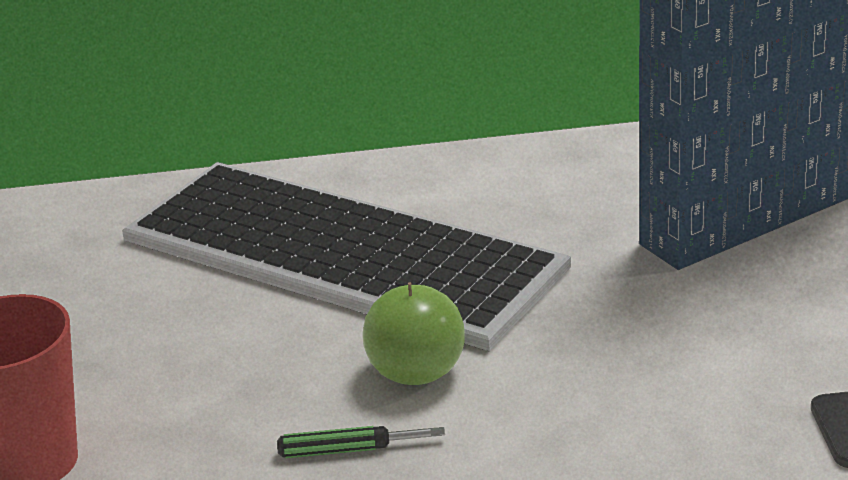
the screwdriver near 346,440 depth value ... 3.8 ft
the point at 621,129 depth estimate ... 5.1 ft
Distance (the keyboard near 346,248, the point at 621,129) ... 1.1 ft
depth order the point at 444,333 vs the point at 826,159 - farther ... The point at 826,159
